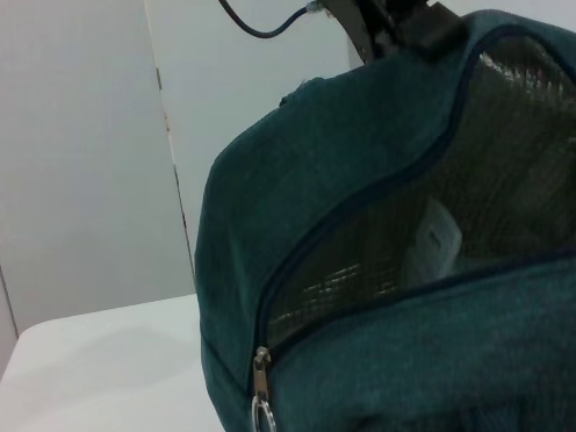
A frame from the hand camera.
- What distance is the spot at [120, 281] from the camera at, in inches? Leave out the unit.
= 62.3
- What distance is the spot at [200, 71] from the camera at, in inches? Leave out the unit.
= 56.5
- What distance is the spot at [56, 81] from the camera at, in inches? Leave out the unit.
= 57.3
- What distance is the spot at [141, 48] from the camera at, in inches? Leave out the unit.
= 57.2
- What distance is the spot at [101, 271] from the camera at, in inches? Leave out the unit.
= 61.8
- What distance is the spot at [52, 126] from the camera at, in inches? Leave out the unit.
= 58.2
